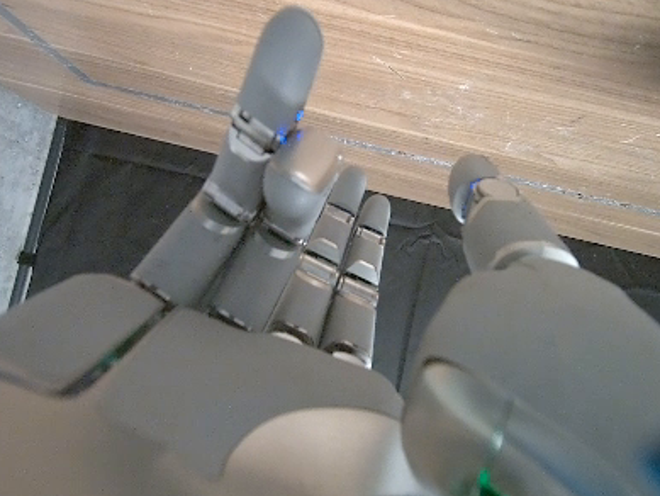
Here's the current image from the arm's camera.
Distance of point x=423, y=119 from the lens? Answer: 38.7 centimeters from the camera.
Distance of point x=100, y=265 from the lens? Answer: 74.7 centimeters from the camera.
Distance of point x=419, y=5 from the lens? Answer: 23.2 centimeters from the camera.
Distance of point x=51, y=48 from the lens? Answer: 41.3 centimeters from the camera.
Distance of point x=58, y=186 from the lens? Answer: 75.6 centimeters from the camera.
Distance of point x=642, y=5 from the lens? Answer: 19.9 centimeters from the camera.
